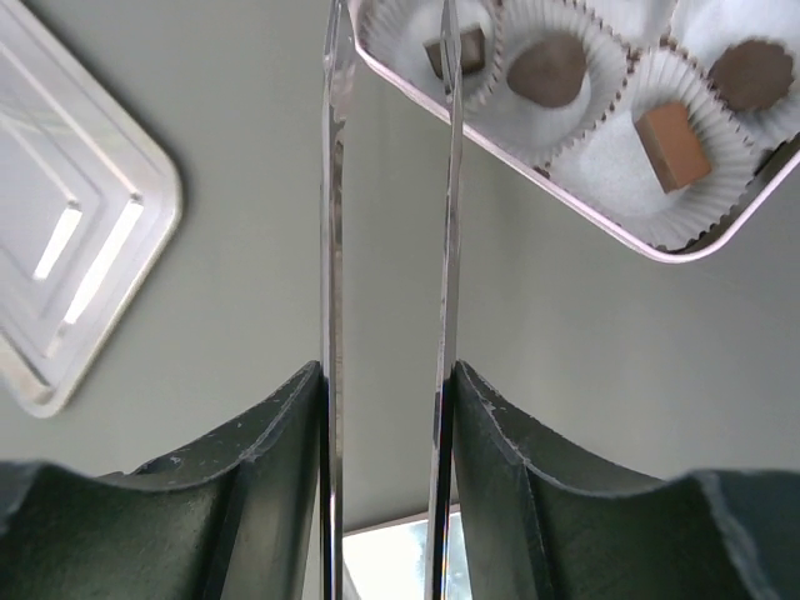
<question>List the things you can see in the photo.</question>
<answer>There are gripper fingers, a box with chocolates in pale paper cups, a clear plastic lid or tray, a partly visible pale flat object at the bottom, and a grey surface.</answer>
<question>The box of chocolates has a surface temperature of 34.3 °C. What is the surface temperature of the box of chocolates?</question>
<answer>The surface temperature of the box of chocolates is 34.3 °C.</answer>
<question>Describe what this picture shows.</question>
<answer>A two-fingered gripper is held over a grey surface, with a box of brown chocolates in paper cups at the upper right and a clear plastic lid or tray at the left.</answer>
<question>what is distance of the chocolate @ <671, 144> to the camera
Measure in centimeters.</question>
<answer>About 20.3 centimeters from the camera.</answer>
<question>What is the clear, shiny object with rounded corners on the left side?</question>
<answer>It looks like a clear plastic lid or tray.</answer>
